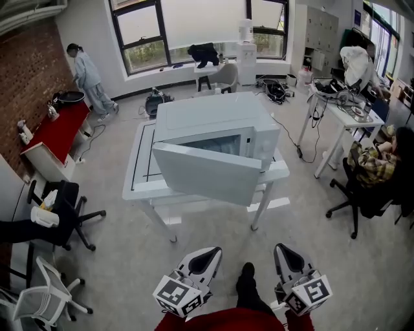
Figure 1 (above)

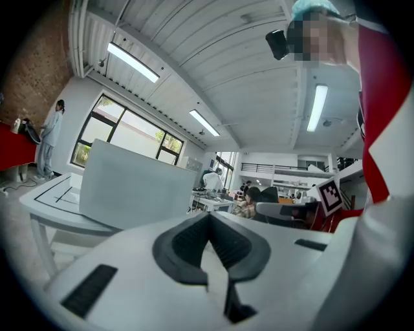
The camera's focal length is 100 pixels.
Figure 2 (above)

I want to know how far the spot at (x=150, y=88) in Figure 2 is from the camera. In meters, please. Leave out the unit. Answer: 1.93
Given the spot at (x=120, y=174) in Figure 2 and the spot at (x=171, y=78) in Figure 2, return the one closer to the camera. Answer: spot at (x=120, y=174) in Figure 2
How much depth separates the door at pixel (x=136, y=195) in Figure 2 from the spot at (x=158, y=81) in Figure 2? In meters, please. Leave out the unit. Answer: 1.45
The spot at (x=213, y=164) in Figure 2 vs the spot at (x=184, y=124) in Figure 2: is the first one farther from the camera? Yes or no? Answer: Yes.
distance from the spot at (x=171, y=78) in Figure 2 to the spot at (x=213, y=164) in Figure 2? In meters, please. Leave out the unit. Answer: 4.42
